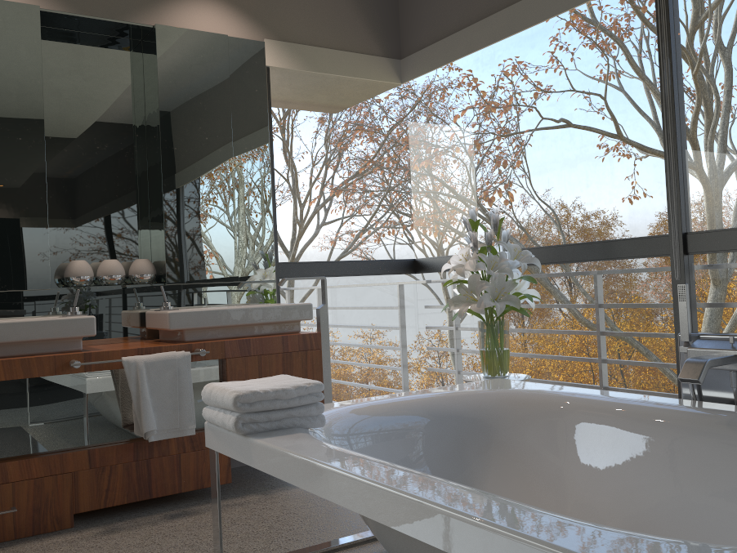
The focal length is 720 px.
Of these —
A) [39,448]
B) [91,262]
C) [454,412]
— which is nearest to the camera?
[454,412]

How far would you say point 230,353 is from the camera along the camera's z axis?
3.33m

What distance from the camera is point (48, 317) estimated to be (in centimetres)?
323

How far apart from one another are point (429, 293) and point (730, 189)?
3133 mm

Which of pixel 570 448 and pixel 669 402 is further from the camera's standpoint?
pixel 570 448

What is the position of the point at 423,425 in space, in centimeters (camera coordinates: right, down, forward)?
(20, 54, 264)

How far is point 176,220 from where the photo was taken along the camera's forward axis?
3672 mm

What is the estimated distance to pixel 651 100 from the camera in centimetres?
1667

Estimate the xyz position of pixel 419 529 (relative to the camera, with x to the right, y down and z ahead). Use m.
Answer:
(0.10, 0.50, 1.43)

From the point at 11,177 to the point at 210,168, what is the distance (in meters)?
0.96

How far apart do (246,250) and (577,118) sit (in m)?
3.02

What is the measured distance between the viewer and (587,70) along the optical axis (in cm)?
554

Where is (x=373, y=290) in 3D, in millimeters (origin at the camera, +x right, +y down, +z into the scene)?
(50, 134, 7038)

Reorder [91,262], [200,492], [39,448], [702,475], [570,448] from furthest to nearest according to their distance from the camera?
[91,262] > [200,492] > [39,448] > [570,448] > [702,475]

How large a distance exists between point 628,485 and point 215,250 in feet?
7.67

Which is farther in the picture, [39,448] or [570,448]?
[39,448]

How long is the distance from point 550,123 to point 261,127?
2716mm

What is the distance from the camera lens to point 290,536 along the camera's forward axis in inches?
107

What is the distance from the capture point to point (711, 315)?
14410 mm

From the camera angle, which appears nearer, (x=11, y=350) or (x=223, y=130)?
(x=11, y=350)

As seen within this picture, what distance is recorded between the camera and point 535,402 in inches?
105

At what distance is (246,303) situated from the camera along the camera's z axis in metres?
3.89

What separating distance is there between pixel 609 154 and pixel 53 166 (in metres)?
3.68
